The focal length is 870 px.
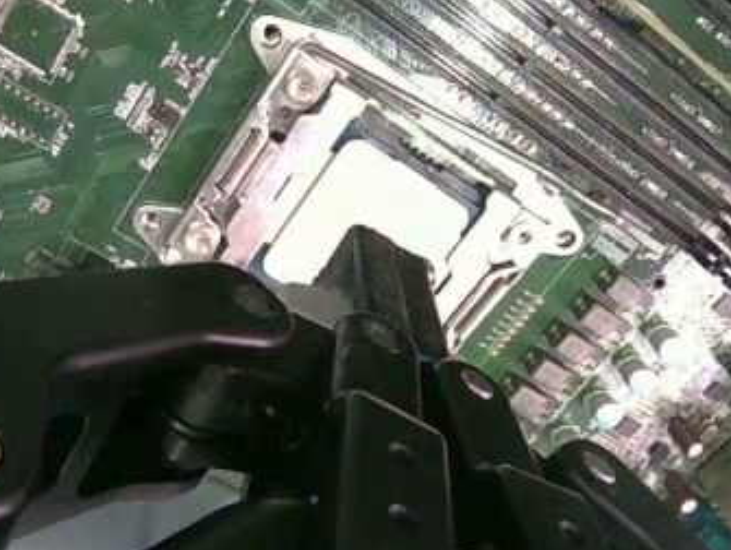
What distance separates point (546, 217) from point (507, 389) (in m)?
0.05

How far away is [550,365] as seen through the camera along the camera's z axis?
0.25 m

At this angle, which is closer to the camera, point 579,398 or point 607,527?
point 607,527

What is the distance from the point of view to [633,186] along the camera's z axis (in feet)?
0.76

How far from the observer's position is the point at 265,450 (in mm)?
112

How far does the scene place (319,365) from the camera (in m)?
0.12

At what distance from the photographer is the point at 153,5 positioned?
0.668 feet

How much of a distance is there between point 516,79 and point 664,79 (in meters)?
0.04

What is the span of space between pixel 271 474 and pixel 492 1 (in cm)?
14.1

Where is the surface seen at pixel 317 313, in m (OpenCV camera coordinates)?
(-0.008, 0.006, 0.134)

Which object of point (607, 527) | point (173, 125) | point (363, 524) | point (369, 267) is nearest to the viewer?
point (363, 524)

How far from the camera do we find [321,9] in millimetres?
208

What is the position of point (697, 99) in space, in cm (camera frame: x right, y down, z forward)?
(8.4, -4.4, 22.6)

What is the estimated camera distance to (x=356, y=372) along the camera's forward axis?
0.11m

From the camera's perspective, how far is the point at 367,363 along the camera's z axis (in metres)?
0.12

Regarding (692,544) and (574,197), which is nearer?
(692,544)

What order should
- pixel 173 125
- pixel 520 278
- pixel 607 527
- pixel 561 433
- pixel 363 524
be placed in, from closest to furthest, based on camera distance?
pixel 363 524, pixel 607 527, pixel 173 125, pixel 520 278, pixel 561 433

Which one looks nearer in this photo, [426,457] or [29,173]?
[426,457]

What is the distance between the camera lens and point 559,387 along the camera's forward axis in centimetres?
25.5

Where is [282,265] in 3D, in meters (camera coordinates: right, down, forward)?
(-0.022, -0.002, 0.227)

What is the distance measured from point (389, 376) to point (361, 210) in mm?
110

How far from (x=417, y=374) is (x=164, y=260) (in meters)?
0.13

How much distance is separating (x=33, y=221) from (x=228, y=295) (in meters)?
0.13
